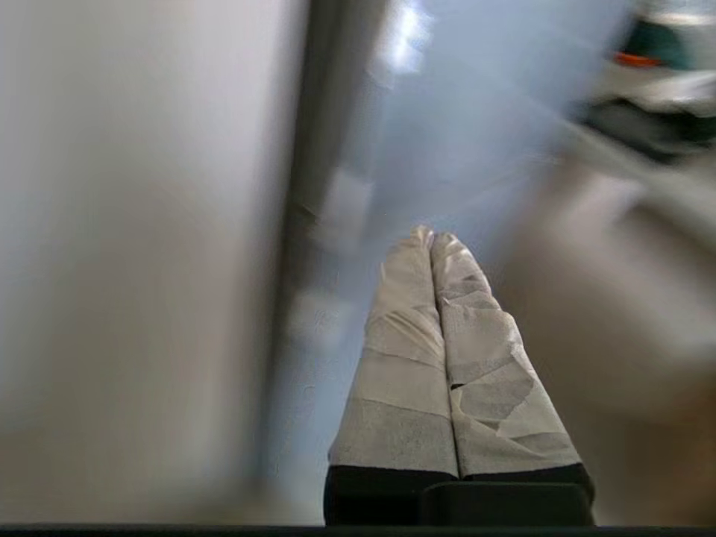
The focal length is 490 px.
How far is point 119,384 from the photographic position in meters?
0.649

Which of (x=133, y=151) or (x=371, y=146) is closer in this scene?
(x=133, y=151)

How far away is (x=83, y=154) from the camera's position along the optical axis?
0.401m

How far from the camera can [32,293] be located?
1.507ft

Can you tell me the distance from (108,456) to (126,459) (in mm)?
50

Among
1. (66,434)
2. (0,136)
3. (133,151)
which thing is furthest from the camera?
(66,434)

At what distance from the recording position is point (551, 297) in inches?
76.75

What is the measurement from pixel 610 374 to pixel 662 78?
1.017 meters

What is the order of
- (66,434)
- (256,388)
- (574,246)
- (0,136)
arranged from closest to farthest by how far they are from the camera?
1. (0,136)
2. (66,434)
3. (256,388)
4. (574,246)

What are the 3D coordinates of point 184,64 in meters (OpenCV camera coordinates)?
(-0.140, -0.165, 0.404)

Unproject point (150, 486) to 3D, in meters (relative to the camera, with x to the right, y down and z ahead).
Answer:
(-0.390, 0.410, 0.935)

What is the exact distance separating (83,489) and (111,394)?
0.233m

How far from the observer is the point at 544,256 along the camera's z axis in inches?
83.96

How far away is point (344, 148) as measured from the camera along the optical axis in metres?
0.509

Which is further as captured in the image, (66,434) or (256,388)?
(256,388)

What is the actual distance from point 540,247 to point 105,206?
79.07 inches

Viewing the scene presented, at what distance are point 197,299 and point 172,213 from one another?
115 mm

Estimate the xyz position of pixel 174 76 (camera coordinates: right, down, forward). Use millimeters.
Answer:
(-149, -156, 406)

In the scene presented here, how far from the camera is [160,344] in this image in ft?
2.040

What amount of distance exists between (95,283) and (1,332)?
0.285 feet

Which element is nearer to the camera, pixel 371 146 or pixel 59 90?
pixel 59 90

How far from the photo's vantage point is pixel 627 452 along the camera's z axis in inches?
54.97

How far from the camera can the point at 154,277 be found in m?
0.531
